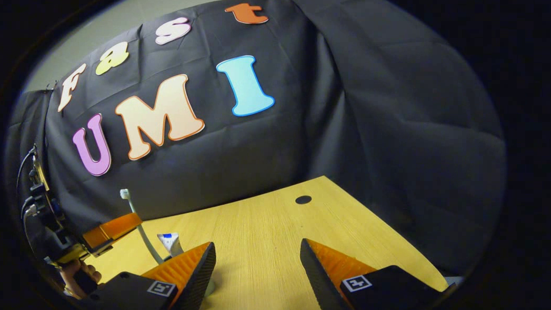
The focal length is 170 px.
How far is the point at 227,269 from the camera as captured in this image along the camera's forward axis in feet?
0.955

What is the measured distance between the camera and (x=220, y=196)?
0.652m

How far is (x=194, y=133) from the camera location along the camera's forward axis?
589mm

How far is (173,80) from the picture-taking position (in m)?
0.531

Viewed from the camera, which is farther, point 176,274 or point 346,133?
point 346,133

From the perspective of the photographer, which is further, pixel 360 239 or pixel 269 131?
pixel 269 131

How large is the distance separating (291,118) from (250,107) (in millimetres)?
171

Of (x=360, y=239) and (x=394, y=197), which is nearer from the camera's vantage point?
(x=360, y=239)

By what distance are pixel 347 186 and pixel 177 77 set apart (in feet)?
3.154

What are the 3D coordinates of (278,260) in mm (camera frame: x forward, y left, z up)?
(305, -13, -264)

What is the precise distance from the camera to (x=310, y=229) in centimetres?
40.1

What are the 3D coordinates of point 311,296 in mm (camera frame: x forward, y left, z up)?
(190, -77, -277)

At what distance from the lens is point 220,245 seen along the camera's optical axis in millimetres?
386

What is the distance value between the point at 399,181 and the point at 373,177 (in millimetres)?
164

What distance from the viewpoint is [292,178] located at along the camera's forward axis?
0.722m

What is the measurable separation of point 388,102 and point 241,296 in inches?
32.33

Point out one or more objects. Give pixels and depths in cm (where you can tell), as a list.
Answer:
- yellow wooden desktop [266,242]: 38.1 cm
- toothpaste [170,240]
- cup [209,288]
- toothbrush [144,237]

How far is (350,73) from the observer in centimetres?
63.6
